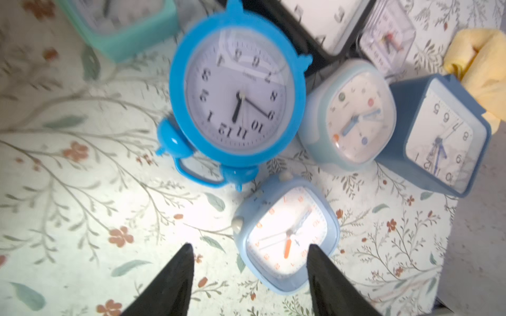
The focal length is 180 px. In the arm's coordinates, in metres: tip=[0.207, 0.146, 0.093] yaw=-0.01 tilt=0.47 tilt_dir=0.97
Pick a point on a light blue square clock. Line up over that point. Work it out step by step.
Light blue square clock: at (287, 235)
Where the gripper would land: (228, 201)
Error right in the image ≈ 0.057 m
Error up in the image ≈ -0.031 m
Image right, in the arm's axes = (cos(yaw), sin(yaw)) = (cos(-0.01), sin(-0.01)) = (1.000, -0.010)
Image up, in the arm's axes = (-sin(yaw), cos(yaw)) = (0.010, 1.000)
Move = error right * image right + error up * image up = 0.057 * (1.000, -0.010) + (-0.031) * (0.010, 1.000) = (0.057, -0.032) m
Goal = tip + move = (0.207, 0.146) + (0.057, -0.032) = (0.264, 0.114) m
Distance to move = sqrt(0.057^2 + (-0.032)^2) = 0.065 m
Lined up before moving (within 0.02 m)? 0.065 >= 0.02, so no
